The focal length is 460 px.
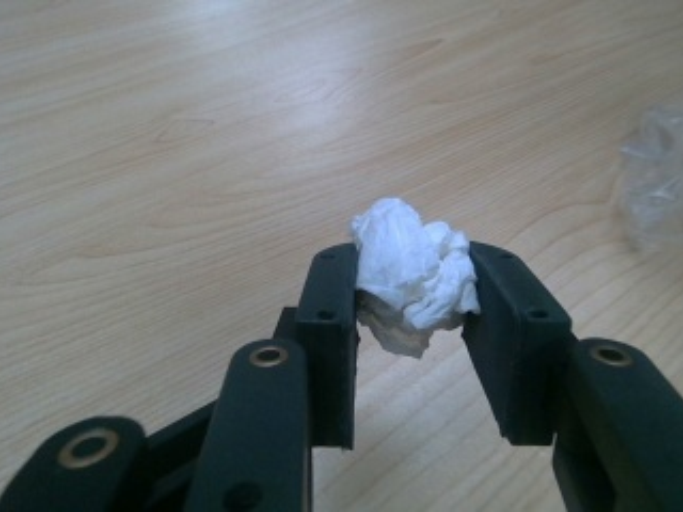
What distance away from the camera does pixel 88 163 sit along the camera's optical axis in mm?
230

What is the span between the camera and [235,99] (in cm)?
26.6

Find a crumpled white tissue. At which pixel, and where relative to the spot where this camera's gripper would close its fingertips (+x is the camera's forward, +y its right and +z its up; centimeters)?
(415, 274), offset (-1.8, 0.0, 0.4)

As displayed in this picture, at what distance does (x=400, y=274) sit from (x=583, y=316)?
0.430ft

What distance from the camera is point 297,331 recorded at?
77 mm

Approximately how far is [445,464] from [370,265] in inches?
3.57

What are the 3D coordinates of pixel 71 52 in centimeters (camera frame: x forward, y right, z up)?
(28.5, -16.2, 12.2)

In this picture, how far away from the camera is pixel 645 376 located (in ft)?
0.208

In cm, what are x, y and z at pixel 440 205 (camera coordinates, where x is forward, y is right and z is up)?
(22.4, 4.8, 2.4)

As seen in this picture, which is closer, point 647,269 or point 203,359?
point 203,359

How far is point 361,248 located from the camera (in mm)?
112

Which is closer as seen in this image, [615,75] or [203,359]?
[203,359]

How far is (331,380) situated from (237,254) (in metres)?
0.132

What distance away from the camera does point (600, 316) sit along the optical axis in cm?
18.9

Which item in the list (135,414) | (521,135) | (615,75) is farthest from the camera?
(615,75)

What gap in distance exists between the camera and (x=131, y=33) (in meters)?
0.301

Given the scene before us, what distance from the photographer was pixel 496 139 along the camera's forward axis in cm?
25.5

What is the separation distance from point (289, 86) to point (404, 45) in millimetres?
90
